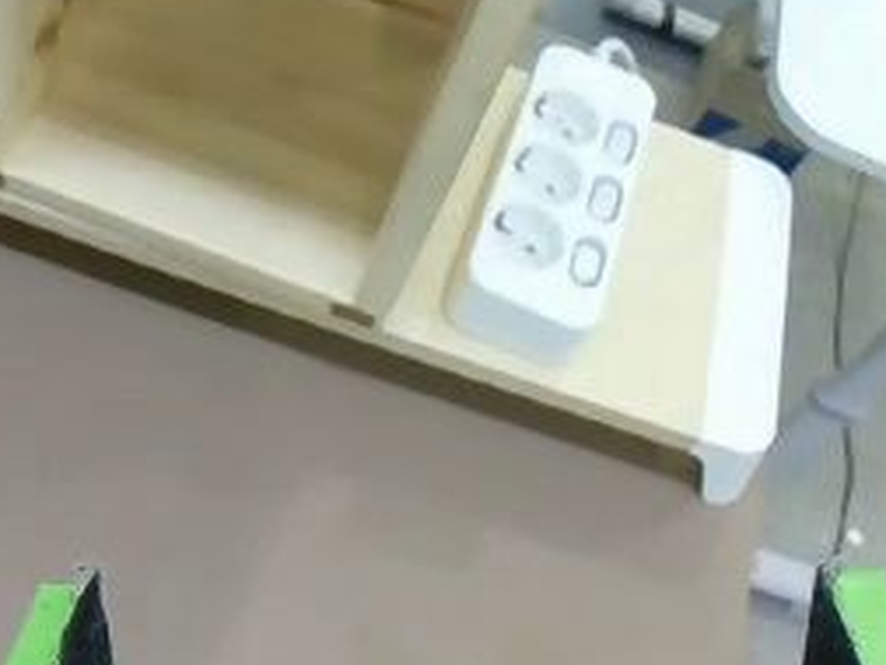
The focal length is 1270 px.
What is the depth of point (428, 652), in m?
0.579
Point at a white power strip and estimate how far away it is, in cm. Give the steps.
Position in the image: (555, 215)
Opposite edges: (494, 173), (627, 217)
Apparent size = √((627 − 494)² + (217 − 173)²) = 140 px
Real size ≈ 7.1 cm
Depth = focal length × real size / apparent size = 1270 × 7.1 / 140 = 64.4 cm
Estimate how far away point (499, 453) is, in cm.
64.4
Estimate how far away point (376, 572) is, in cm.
59.4
